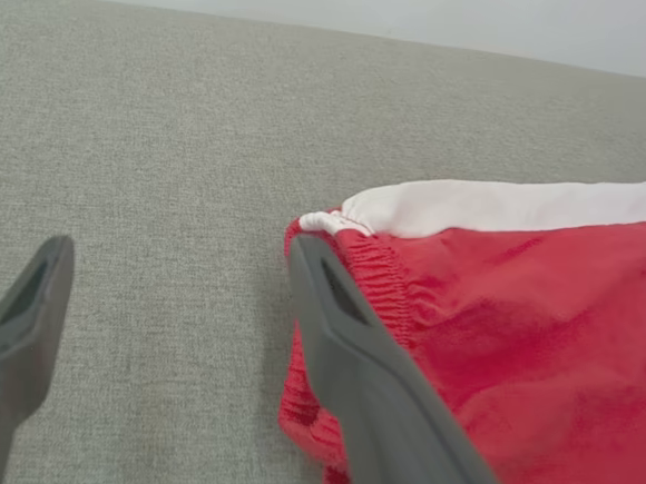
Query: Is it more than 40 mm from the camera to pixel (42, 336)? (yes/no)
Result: yes
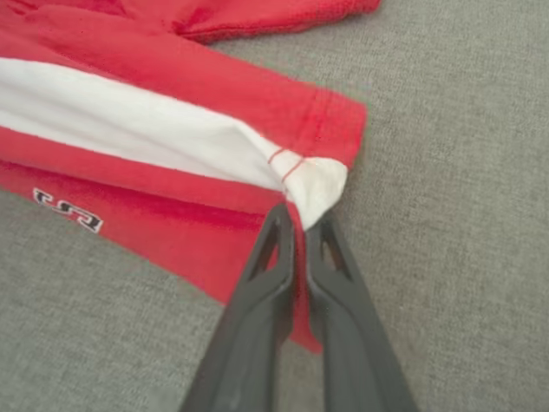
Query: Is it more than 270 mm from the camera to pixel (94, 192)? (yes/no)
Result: no
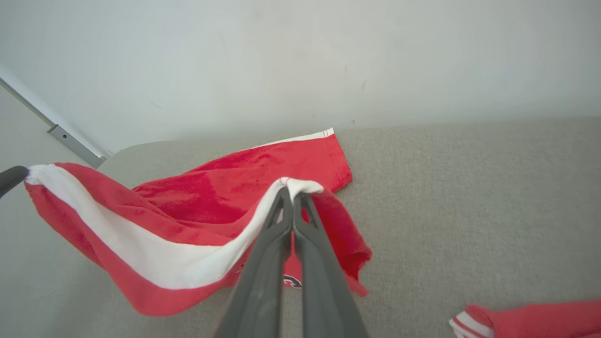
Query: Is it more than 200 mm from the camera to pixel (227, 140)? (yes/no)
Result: yes
